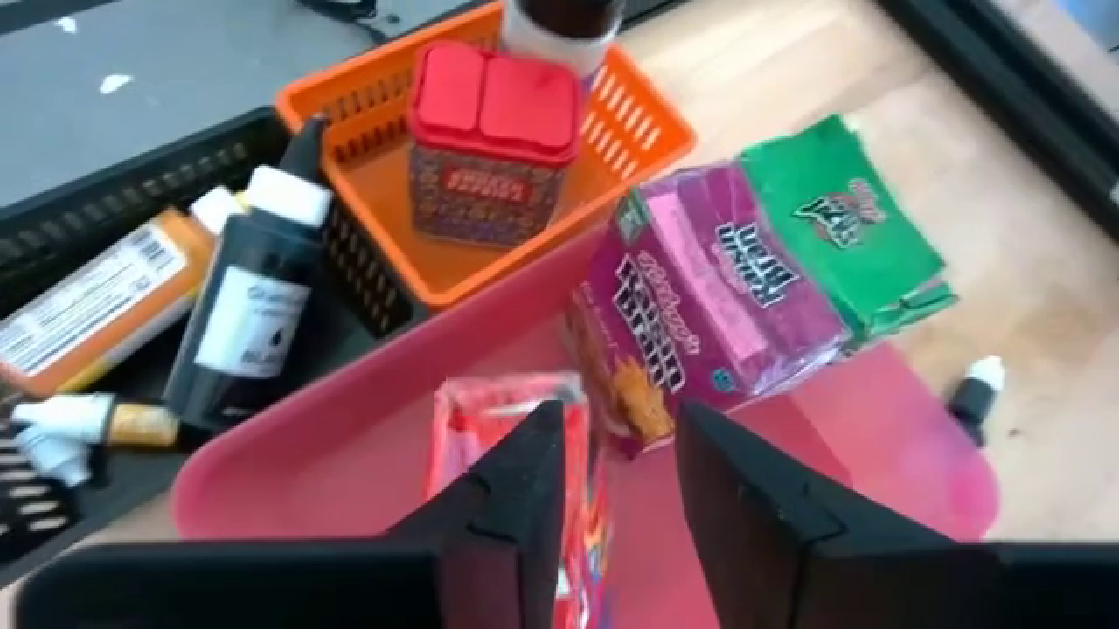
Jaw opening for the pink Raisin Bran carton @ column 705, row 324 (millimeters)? Approximately 69 millimeters.
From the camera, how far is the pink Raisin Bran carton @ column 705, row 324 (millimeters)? About 162 millimeters.
